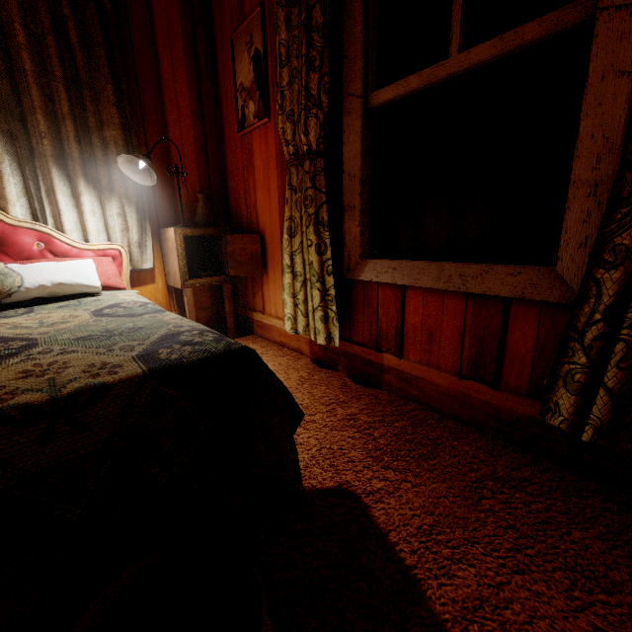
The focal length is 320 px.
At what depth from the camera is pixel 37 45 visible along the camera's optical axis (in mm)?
1838

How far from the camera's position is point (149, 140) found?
235 centimetres

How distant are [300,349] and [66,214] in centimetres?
176

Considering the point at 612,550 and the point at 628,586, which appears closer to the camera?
the point at 628,586

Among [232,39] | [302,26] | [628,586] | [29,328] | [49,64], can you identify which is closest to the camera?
[628,586]

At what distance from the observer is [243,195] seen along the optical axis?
2.51m

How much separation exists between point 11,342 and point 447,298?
1.59 meters

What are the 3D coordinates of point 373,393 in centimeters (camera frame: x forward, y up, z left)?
(170, -42, -31)

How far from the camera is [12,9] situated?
1.74 meters

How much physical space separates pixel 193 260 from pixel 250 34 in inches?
62.9

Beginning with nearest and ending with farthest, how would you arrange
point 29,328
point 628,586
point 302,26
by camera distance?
point 628,586
point 29,328
point 302,26

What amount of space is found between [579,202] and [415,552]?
3.68ft

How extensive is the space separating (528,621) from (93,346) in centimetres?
130

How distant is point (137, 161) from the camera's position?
201 centimetres

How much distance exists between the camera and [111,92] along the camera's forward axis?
6.65 ft

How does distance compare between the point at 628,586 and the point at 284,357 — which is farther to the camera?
the point at 284,357

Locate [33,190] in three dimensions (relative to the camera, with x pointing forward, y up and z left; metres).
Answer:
(1.95, 0.78, 1.75)

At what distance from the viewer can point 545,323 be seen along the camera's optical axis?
43.5 inches

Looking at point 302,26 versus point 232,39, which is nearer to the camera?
point 302,26

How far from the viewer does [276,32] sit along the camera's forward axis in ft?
5.41

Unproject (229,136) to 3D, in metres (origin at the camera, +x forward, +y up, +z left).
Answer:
(2.51, 1.42, 0.69)

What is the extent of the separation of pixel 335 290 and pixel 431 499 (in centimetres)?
118

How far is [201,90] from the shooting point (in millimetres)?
2521
